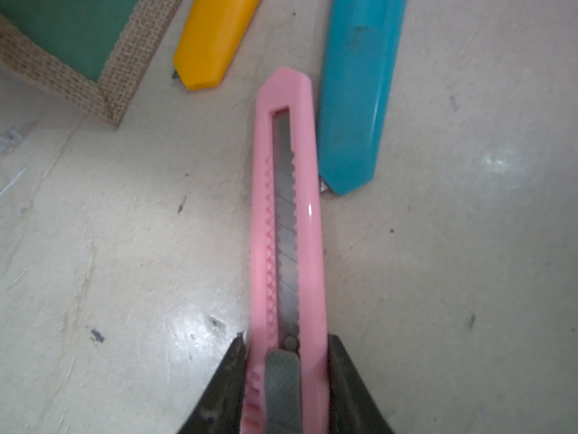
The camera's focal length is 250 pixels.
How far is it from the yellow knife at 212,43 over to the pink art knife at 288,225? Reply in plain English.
It's about 3.1 in.
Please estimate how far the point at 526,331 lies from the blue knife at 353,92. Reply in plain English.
Approximately 4.3 in.
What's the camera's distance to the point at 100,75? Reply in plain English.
Looks like 4.3 in.
